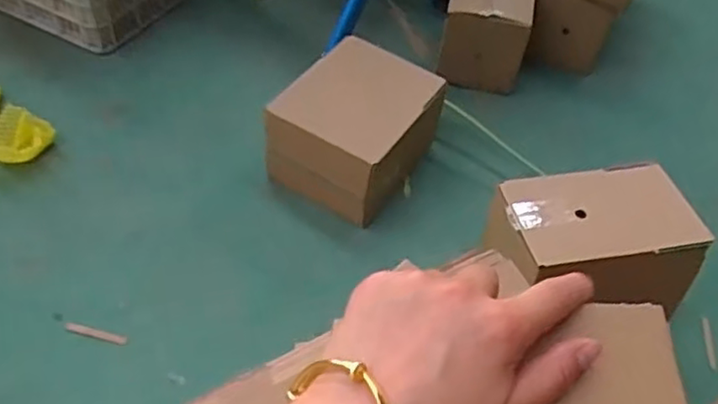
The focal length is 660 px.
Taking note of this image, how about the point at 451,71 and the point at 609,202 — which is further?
the point at 451,71

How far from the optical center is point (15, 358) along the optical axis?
2.973 feet

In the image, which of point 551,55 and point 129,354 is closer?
point 129,354

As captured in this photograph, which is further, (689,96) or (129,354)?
(689,96)

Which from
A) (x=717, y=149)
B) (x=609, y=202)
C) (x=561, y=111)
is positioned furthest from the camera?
(x=561, y=111)

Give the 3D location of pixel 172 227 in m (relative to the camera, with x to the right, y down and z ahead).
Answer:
(-0.302, 0.042, 1.074)

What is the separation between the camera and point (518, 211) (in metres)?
0.881

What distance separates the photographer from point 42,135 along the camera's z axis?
115.2 centimetres

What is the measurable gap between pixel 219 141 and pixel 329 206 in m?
0.263

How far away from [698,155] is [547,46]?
35.3cm

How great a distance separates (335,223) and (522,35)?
19.72 inches

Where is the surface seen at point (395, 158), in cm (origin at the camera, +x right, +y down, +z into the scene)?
(5.8, -6.9, 106.0)

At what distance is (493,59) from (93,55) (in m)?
0.789

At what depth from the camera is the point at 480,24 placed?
121.6cm

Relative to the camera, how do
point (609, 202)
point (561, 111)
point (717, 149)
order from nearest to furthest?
point (609, 202)
point (717, 149)
point (561, 111)

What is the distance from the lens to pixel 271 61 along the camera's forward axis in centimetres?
128.9

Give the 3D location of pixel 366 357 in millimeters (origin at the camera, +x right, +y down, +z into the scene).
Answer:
(3, 62, 266)

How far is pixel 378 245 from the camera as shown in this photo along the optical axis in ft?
3.486

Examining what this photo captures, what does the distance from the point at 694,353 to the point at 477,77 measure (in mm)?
610

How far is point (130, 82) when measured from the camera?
1.290 m

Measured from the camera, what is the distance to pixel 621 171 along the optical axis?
92.0 cm

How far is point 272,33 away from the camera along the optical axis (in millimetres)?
1324

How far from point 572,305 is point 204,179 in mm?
926
